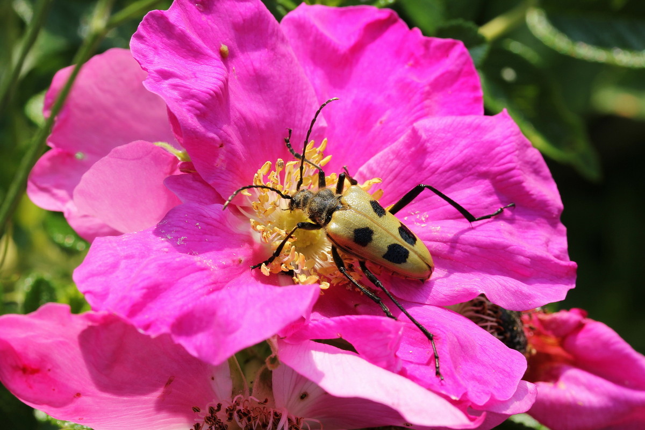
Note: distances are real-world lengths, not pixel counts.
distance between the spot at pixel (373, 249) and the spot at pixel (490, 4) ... 6 cm
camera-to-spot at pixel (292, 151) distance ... 12 cm
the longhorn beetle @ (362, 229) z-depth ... 12 cm
